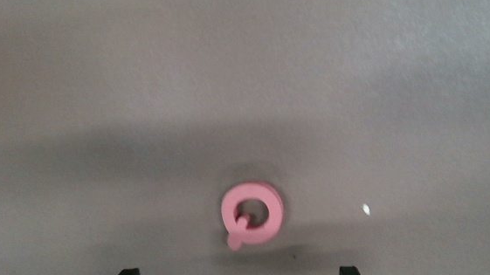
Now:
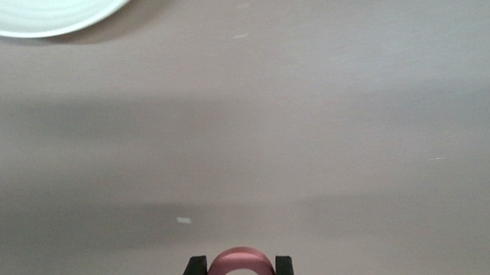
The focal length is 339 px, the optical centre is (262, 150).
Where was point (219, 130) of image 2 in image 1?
[406, 67]
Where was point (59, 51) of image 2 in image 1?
out of view
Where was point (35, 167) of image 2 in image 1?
[154, 154]
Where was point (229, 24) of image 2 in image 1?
out of view
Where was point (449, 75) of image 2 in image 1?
out of view
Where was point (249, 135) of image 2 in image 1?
[454, 68]
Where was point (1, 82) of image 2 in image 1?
[106, 47]
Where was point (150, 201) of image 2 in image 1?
[310, 186]
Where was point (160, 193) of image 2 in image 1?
[324, 173]
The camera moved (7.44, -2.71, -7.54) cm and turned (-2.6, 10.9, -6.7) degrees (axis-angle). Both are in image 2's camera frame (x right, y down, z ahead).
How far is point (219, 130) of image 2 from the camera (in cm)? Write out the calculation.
Same point in image 1: (406, 67)
Lens distortion: small
Corrected for the turn = (406, 67) rotated by (2.6, -10.9, 6.7) degrees = (345, 69)
Disparity in x = 345 − 219 = 126 px
Pixels from centre = 345 − 262 = 83 px
Depth = (focal length × move right − pixels from centre × move ahead) / disparity = (339 × 7.44 − 83 × (-7.54)) / 126 = (2522.16 − (-625.82)) / 126 = 3147.98 / 126 = 25.0 cm
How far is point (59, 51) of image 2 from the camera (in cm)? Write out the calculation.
Same point in image 1: out of view, so can't triangulate
Depth ≈ 23.2 cm
